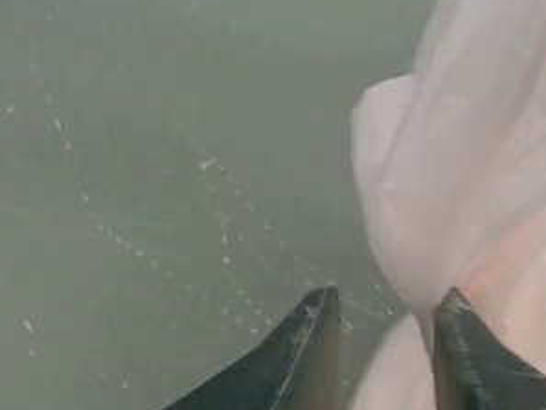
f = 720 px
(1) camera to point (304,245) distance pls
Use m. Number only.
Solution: 0.491
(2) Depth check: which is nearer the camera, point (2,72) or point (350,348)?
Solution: point (350,348)
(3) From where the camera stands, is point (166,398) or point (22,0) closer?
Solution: point (166,398)
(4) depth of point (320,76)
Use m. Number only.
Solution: 0.577
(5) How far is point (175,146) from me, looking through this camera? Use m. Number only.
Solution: 0.548
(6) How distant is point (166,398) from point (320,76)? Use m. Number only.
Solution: 0.276
